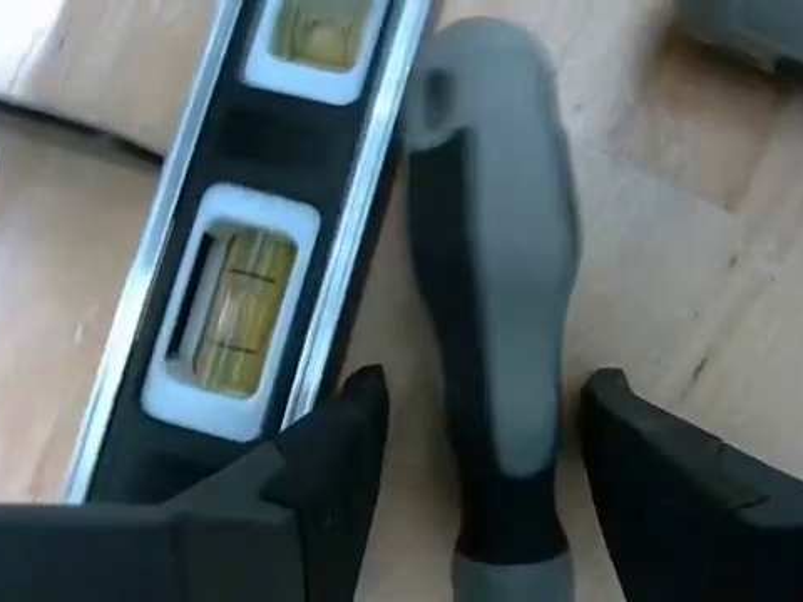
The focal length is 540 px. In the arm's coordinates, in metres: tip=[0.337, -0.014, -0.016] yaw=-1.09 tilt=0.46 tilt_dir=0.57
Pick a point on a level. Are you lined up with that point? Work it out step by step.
Level: at (258, 236)
Spot straight below the gripper: (486, 399)
Gap right in the picture ≈ -0.037 m
Gap up in the picture ≈ 0.028 m
Picture right, in the arm's axes = (cos(yaw), sin(yaw)) = (cos(-1.09), sin(-1.09)) = (0.462, -0.887)
Picture up, in the arm's axes = (-sin(yaw), cos(yaw)) = (0.887, 0.462)
Move = gap right · picture right + gap up · picture up = -0.037 · (0.462, -0.887) + 0.028 · (0.887, 0.462) = (0.008, 0.046) m
Target = tip + move = (0.337, -0.014) + (0.008, 0.046) = (0.345, 0.032) m
Length of the move = √(0.008² + 0.046²) = 0.047 m
Lined up (within 0.02 m)? 0.047 ≥ 0.02, so no
